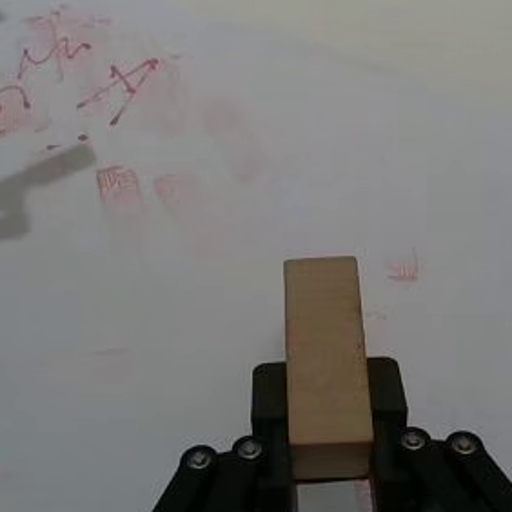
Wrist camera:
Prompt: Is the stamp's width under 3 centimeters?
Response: Yes.

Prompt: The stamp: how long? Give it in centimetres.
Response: 5.0

